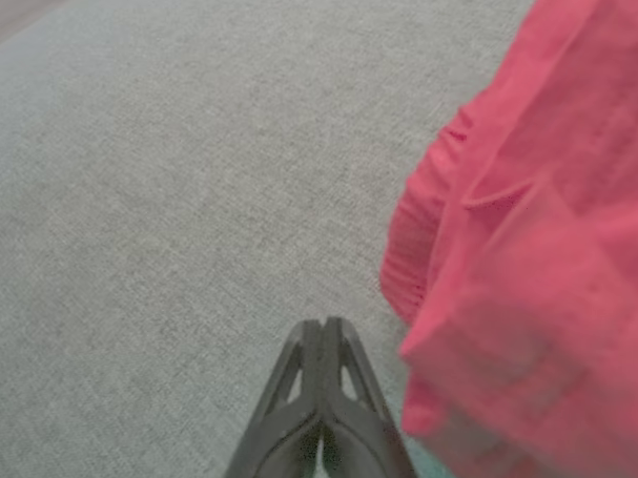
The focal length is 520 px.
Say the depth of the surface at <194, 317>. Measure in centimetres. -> 15.7cm or so.
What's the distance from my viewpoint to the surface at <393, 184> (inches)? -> The camera is 6.6in from the surface at <393, 184>.
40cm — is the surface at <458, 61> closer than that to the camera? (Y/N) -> Y
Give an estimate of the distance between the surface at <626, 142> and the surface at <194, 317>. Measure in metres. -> approx 0.120m
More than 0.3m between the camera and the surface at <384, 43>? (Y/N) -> N
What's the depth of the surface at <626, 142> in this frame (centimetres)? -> That's 8.8cm.
